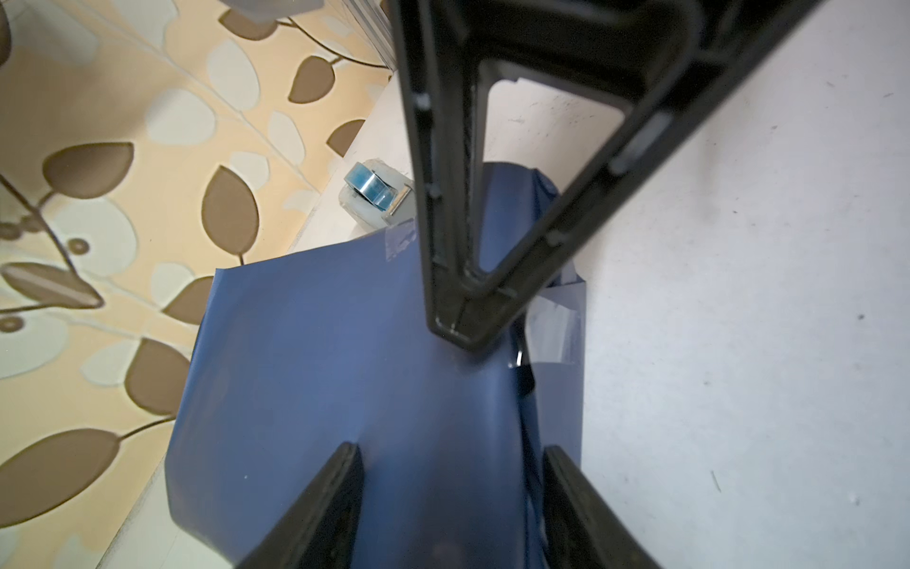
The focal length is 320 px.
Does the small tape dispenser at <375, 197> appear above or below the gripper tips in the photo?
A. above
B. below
A
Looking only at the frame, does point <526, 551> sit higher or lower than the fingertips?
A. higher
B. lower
B
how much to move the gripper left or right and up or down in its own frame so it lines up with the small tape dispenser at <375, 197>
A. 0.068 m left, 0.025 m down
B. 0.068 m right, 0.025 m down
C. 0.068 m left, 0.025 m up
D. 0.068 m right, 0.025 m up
C
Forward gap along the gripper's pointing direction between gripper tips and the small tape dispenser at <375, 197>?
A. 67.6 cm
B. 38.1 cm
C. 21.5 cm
C
